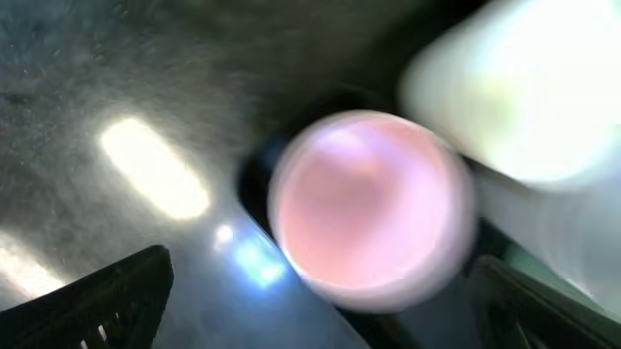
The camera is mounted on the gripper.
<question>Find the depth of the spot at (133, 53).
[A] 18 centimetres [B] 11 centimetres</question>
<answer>A</answer>
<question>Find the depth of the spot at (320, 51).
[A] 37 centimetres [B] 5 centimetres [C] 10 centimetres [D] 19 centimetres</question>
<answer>D</answer>
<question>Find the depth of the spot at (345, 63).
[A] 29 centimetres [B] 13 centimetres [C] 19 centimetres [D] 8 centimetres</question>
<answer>C</answer>
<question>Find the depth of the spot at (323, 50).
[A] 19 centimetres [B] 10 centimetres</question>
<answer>A</answer>
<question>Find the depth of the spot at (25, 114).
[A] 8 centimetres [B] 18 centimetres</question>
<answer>B</answer>
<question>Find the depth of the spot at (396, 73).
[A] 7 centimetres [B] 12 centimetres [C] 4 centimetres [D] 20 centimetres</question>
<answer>D</answer>
